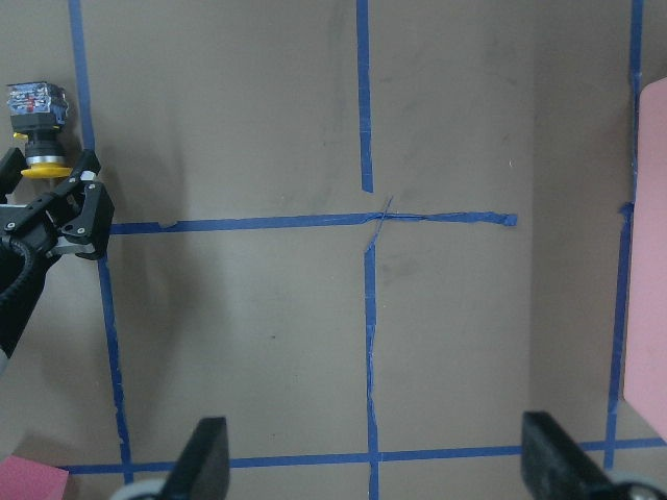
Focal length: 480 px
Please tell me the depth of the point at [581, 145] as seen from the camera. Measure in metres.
It's about 0.43 m away.
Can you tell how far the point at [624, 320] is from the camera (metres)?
Somewhere near 0.46 m.
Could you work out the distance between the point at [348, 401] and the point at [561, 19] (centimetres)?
About 39 cm.
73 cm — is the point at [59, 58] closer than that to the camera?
Yes
